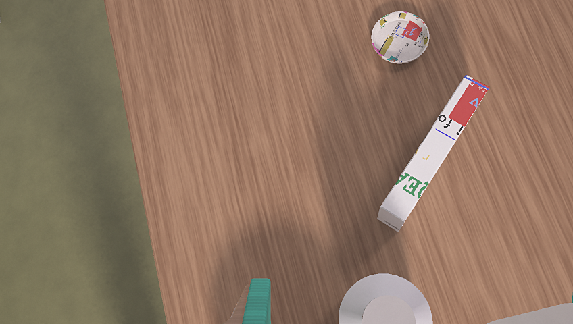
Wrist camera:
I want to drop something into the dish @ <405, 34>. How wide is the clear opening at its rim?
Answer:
4.8 centimeters.
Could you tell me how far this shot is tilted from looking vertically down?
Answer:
17°.
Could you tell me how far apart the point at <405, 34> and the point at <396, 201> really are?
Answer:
17.4 centimeters.
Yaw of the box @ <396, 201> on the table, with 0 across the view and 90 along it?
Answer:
56°.
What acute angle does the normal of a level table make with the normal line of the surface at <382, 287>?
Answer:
55°.
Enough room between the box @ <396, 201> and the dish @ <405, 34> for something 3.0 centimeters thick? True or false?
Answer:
True.
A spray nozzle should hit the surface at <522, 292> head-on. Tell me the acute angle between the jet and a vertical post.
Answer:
0°.
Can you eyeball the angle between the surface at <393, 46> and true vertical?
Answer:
90°.
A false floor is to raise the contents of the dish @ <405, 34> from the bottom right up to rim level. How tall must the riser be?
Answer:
0.7 centimeters.
